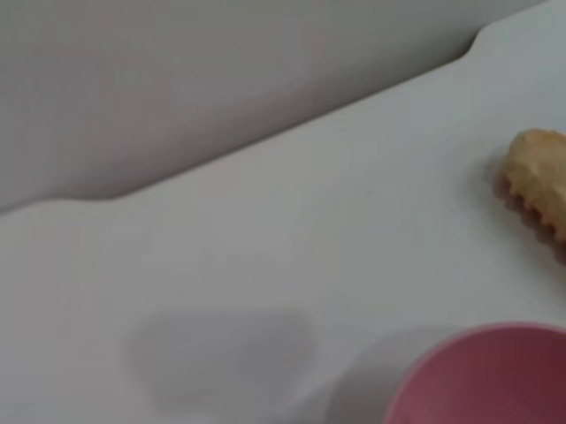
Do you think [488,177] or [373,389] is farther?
[488,177]

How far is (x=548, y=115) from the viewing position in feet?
1.371

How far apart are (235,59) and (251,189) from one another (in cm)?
8.9

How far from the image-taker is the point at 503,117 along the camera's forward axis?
418 millimetres

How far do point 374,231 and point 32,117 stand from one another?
223 mm

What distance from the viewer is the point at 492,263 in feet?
1.130

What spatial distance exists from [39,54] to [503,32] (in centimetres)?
38.1

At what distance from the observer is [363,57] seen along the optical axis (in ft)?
1.403

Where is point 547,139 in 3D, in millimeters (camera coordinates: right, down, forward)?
(177, -49, 357)

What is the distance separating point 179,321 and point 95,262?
7.1cm

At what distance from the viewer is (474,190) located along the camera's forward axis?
37.8 cm

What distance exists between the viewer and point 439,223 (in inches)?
14.27

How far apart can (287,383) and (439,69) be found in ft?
0.963

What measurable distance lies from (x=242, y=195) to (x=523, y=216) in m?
0.191

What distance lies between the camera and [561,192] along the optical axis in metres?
0.331

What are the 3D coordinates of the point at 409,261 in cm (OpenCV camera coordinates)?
(8.5, 3.0, 34.6)

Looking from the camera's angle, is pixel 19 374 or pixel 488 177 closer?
pixel 19 374

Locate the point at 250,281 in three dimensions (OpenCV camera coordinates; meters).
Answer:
(-0.017, 0.042, 0.339)

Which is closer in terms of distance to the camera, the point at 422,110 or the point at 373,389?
the point at 373,389

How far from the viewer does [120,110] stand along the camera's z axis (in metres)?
0.346

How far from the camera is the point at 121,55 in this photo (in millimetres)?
315
